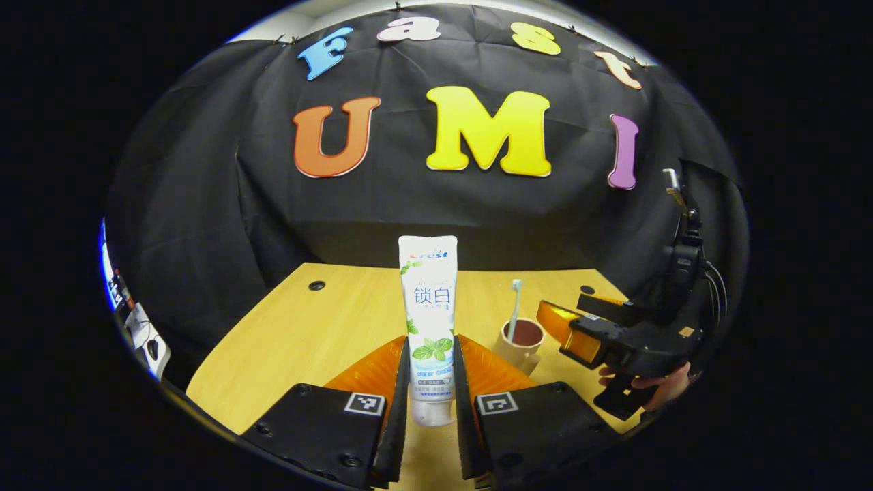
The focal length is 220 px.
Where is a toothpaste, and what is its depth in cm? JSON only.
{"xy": [428, 253], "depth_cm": 12.9}
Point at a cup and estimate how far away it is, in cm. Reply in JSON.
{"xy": [516, 350], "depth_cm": 26.4}
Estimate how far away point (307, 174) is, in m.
0.535
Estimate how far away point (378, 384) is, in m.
0.079
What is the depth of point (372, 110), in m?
0.472
